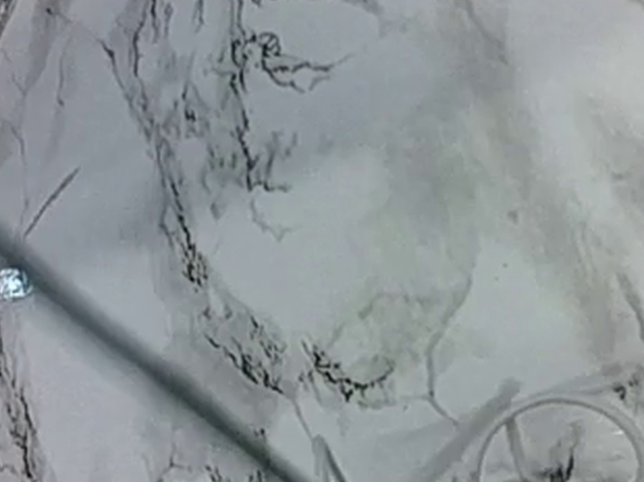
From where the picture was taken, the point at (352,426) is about 144 millimetres away.
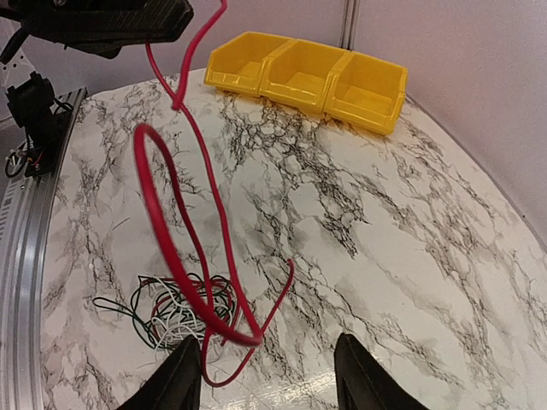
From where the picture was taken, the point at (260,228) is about 351 millimetres away.
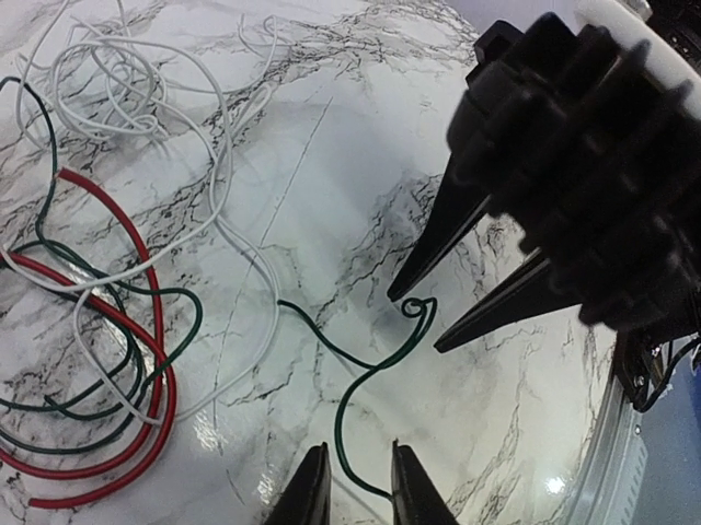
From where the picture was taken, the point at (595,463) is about 209 millimetres away.
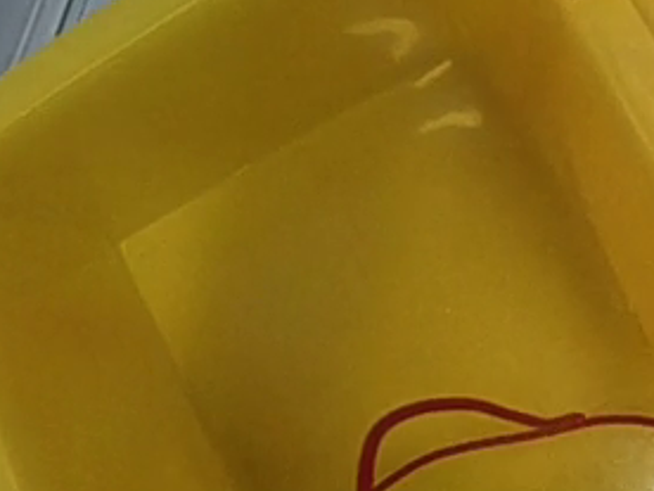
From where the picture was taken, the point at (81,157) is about 139 millimetres away.
